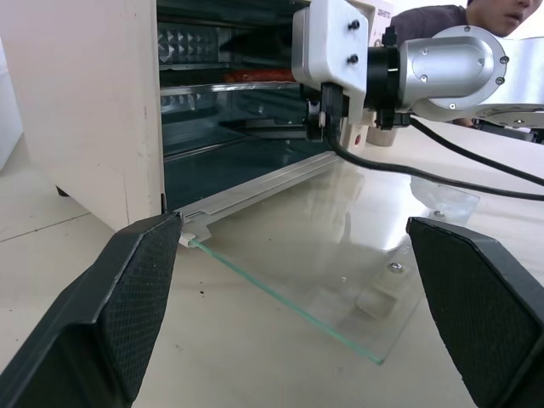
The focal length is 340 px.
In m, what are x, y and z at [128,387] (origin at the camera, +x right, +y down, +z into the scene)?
(-0.028, 0.036, 0.065)

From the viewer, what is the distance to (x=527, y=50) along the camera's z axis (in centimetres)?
22.1

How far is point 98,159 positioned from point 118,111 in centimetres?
4.6

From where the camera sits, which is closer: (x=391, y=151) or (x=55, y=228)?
(x=55, y=228)

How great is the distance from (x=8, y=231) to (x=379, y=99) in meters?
0.32

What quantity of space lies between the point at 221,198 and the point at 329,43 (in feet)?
0.41

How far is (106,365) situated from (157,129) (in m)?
0.14

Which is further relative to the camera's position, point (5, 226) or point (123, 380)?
point (5, 226)

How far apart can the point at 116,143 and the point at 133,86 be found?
38mm

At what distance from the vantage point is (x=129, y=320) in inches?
2.56

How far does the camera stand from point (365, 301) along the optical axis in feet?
0.78

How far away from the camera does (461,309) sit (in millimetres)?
74

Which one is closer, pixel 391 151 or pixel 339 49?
pixel 339 49

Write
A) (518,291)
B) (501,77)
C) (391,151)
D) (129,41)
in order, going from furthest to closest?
(391,151) → (501,77) → (129,41) → (518,291)

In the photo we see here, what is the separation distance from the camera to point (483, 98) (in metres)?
0.23

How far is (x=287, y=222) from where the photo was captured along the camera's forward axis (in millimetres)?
320

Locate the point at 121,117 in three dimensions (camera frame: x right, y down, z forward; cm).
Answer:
(-7.8, -4.6, 17.3)

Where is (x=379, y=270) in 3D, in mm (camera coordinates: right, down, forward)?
(86, 52, 268)

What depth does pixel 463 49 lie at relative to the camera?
223 millimetres

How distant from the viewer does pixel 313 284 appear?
0.25m

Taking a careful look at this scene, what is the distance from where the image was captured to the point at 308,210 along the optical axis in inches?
13.54

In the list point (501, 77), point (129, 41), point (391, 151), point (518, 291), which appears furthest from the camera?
point (391, 151)
